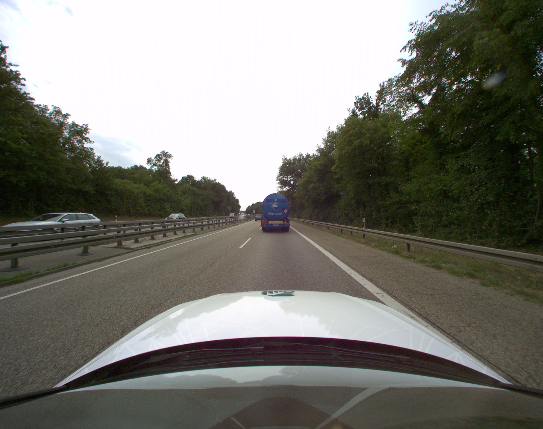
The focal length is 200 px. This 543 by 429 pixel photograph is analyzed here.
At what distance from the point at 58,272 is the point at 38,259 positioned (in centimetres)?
158

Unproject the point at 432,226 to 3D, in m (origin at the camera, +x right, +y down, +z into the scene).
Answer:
(8.42, 0.71, 10.88)

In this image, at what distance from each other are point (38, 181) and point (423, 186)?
30.3m

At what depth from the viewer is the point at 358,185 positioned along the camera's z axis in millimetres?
18073

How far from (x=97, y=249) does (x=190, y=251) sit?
12.2 ft

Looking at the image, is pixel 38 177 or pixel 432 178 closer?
pixel 432 178

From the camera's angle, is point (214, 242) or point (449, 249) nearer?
point (449, 249)

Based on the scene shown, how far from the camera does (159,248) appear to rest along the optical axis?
9509 mm

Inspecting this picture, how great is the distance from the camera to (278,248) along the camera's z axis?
9093 mm

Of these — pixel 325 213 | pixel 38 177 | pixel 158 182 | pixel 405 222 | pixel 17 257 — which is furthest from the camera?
pixel 158 182

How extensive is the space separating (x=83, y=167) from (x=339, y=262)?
3099 centimetres

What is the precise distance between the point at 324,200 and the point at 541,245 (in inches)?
888

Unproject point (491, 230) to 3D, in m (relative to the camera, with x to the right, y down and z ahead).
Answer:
(8.31, 0.65, 7.82)

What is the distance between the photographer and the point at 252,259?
6695 millimetres

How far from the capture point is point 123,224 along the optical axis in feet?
37.5

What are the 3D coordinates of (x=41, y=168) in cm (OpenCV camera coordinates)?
(-2030, -387, 1761)

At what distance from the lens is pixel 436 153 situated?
1184 cm

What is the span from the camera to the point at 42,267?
555 centimetres

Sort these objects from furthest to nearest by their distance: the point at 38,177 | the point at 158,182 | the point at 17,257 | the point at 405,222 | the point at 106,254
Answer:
the point at 158,182 → the point at 38,177 → the point at 405,222 → the point at 106,254 → the point at 17,257

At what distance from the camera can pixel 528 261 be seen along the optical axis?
402cm

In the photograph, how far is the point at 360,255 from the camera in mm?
7399

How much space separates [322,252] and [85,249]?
378 inches

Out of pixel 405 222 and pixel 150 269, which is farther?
pixel 405 222
